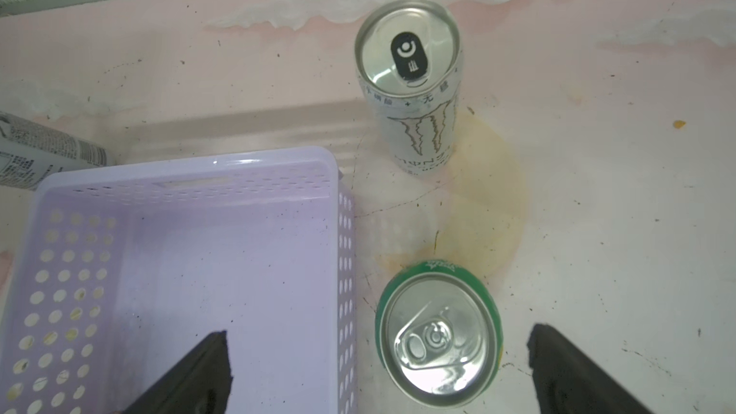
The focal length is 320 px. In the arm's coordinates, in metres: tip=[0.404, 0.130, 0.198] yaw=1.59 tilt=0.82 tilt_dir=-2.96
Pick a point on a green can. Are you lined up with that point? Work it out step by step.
Green can: pixel (440, 334)
Spot straight below the gripper: (402, 322)
Error right in the image ~ 0.018 m
Error up in the image ~ -0.004 m
Image right, in the arm's axes = (cos(yaw), sin(yaw)) = (cos(1.59), sin(1.59)) = (-0.019, 1.000)
Image up, in the arm's axes = (-sin(yaw), cos(yaw)) = (-1.000, -0.019)
Move = error right * image right + error up * image up = 0.018 * (-0.019, 1.000) + (-0.004) * (-1.000, -0.019) = (0.004, 0.018) m
New position = tip + move = (0.404, 0.130) + (0.004, 0.018) = (0.408, 0.148) m
Distance to move = sqrt(0.004**2 + 0.018**2) = 0.018 m
Lined up (within 0.02 m)? 0.018 < 0.02, so yes
